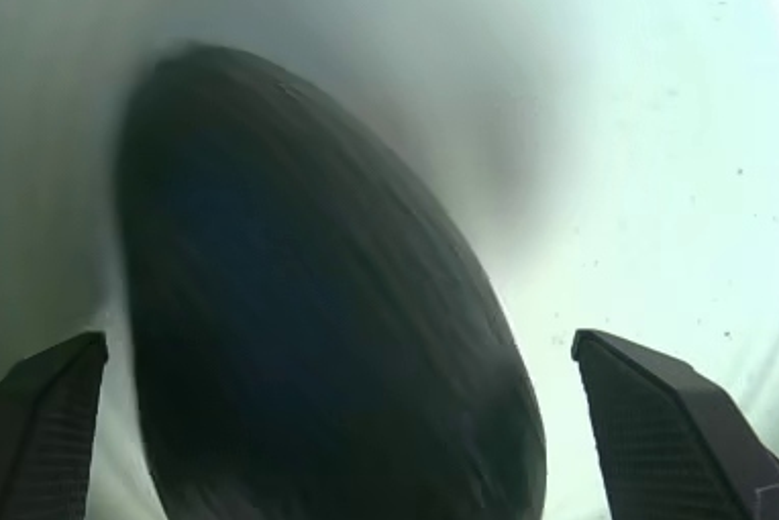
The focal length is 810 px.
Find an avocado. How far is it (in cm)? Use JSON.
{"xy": [329, 412], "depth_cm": 9.1}
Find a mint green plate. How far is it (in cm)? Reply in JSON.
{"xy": [775, 68], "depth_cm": 14.6}
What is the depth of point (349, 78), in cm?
12.8
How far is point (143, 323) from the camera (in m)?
0.10
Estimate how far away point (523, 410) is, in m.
0.10
